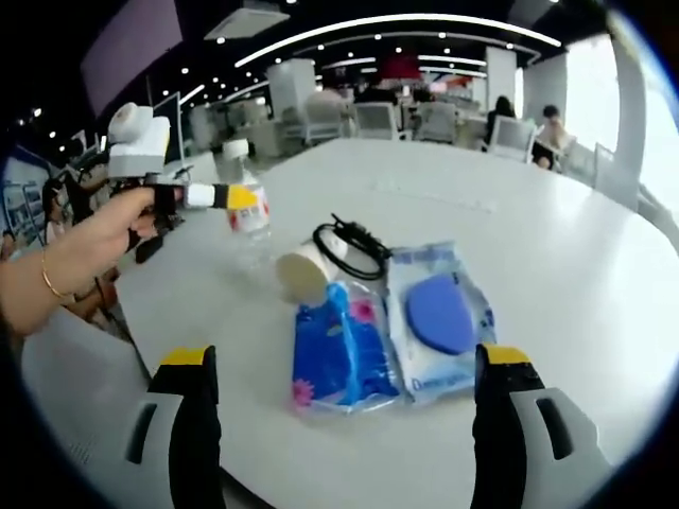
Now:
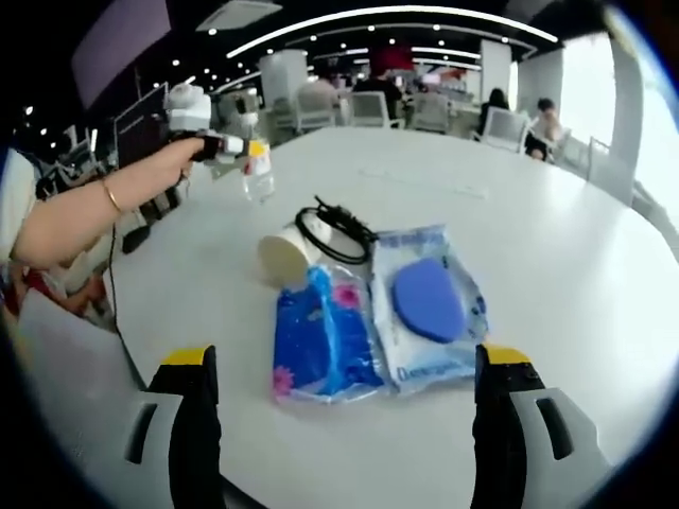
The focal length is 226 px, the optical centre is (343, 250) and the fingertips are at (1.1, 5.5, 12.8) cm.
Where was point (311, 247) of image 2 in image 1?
[329, 264]
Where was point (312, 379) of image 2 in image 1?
[331, 390]
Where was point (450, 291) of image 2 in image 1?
[461, 305]
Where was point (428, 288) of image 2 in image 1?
[440, 303]
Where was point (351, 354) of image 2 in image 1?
[368, 367]
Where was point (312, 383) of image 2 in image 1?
[331, 394]
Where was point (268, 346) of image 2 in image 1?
[288, 359]
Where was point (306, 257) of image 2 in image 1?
[324, 273]
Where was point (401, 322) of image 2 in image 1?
[415, 336]
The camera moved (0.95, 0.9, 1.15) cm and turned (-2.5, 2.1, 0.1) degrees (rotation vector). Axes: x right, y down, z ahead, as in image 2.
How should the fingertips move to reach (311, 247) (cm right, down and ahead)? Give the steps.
Match in image 1: (329, 264)
Lens distortion: small
Corrected for the turn = (329, 264) rotated by (2.5, -2.1, -0.1) degrees = (321, 254)
Shift in x = 321 - 311 = 10 px
Pixels from centre = 321 - 343 = -22 px
Depth = (focal length * move right - pixels from centre * move ahead) / shift = (226 * 0.95 - (-22) * 1.15) / 10 = (214.7 - (-25.3)) / 10 = 240 / 10 = 24.0 cm
Right of the camera = (x - centre x) * depth / focal length = (311 - 343) * 24.0 / 226 = -3.4 cm
Down from the camera = (y - centre y) * depth / focal length = (247 - 250) * 24.0 / 226 = -0.3 cm
Offset = (right, down, depth) - fingertips = (-3.4, -0.3, 24.0) - (1.1, 5.5, 12.8) = (-4.5, -5.8, 11.2) cm
If I closed now, would that point be between the fingertips? no
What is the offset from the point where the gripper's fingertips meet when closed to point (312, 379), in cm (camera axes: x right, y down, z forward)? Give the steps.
Match in image 1: (331, 390)
Lens distortion: too large to triangulate
Depth by eye: about 15.7 cm
Right of the camera: about -2.5 cm
Down from the camera: about 10.2 cm
Offset = (right, down, depth) - fingertips = (-2.5, 10.2, 15.7) - (1.1, 5.5, 12.8) = (-3.6, 4.7, 2.9) cm
If I closed now, would that point be between the fingertips? no
